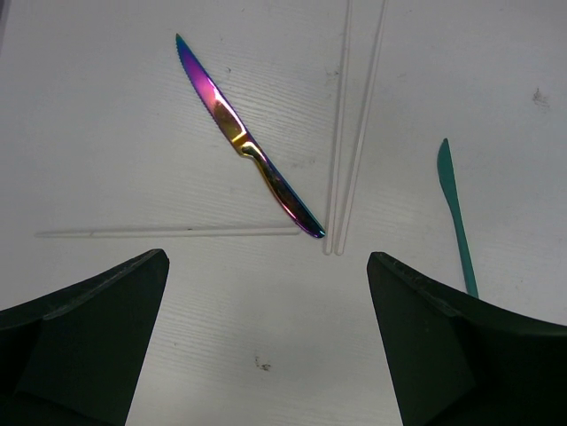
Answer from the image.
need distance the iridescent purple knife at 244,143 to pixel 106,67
roughly 5.3 inches
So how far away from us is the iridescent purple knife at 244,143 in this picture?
roughly 11.9 inches
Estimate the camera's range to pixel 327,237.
roughly 12.2 inches
